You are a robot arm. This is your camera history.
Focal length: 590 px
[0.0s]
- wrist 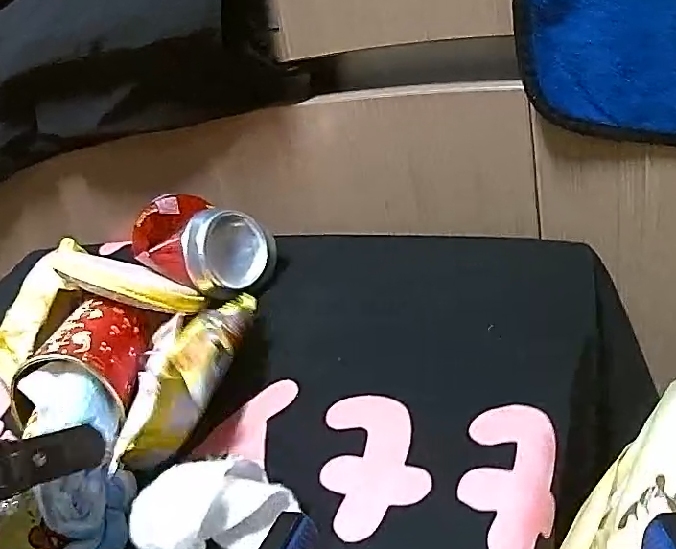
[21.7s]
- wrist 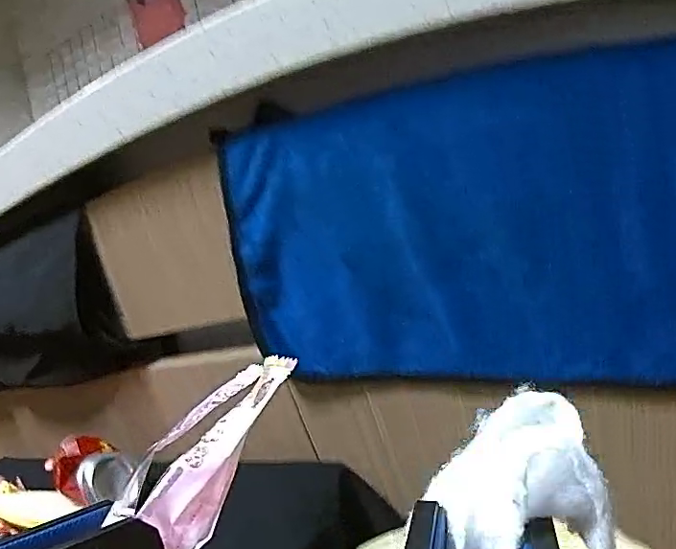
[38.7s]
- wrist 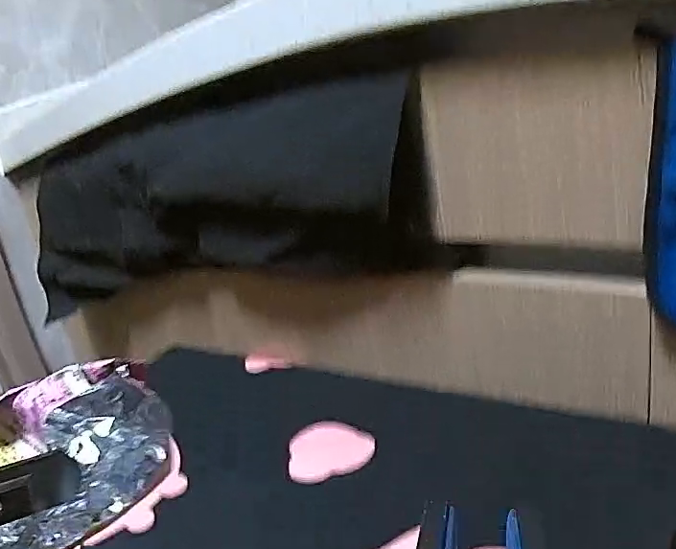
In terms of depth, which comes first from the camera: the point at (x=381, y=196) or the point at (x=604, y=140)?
The point at (x=604, y=140) is nearer the lens.
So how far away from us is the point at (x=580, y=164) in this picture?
It's roughly 34.2cm from the lens.
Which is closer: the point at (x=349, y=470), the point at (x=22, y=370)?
The point at (x=349, y=470), it seems.
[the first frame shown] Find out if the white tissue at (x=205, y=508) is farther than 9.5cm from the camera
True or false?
True.
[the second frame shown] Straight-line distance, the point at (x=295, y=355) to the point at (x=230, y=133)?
Approximately 16.7cm.
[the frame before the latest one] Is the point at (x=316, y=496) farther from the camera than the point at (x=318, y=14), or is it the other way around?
The point at (x=316, y=496) is farther.
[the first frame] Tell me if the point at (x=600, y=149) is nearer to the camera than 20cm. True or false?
False.
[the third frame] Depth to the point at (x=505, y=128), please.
The point at (x=505, y=128) sits about 36.7cm away.
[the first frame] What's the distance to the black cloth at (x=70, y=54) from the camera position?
Estimated at 38.2cm.
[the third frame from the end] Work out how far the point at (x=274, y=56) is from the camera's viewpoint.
36.6cm or so.
